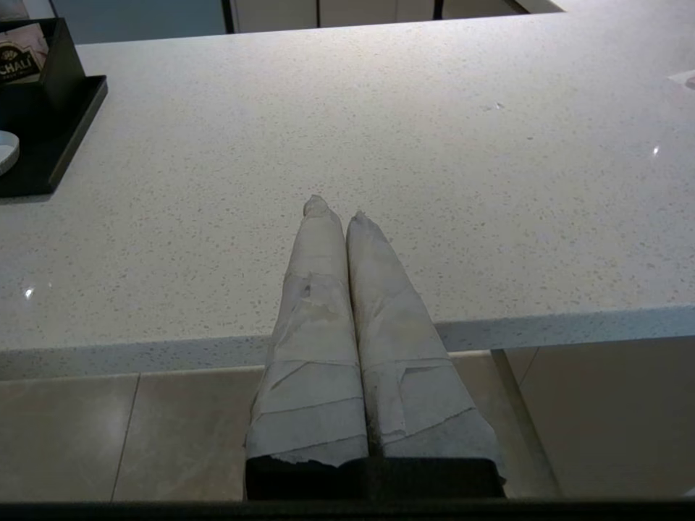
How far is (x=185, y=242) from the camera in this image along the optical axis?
1.325ft

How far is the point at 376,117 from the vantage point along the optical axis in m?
0.552

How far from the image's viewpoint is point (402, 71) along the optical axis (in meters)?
0.631

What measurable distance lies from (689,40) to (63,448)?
146.0 cm

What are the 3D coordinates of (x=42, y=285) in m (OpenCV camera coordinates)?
(-0.256, 0.021, 0.365)

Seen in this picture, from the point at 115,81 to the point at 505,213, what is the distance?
548 mm

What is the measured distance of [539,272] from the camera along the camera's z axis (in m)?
0.386

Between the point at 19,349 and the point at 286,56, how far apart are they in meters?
0.528

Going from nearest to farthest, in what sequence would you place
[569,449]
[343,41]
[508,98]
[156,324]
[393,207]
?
[156,324], [393,207], [508,98], [343,41], [569,449]

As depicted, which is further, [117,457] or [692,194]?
[117,457]

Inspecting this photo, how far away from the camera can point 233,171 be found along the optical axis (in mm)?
477

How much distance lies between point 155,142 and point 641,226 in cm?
49.5

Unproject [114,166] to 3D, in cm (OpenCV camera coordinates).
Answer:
(-25.4, -10.3, 48.4)

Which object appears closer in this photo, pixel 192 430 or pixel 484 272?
pixel 484 272

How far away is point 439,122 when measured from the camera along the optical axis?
54.3 centimetres

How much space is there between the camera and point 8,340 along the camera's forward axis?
327mm

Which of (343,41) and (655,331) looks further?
(343,41)

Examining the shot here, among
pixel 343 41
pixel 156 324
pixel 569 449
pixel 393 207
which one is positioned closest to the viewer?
pixel 156 324

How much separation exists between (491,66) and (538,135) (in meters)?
0.172

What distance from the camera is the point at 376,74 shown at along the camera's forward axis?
62.9cm

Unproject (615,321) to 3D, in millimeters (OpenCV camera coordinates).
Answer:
(202, 47, 370)

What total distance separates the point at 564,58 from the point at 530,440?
0.874m

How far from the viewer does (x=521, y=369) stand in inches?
47.01
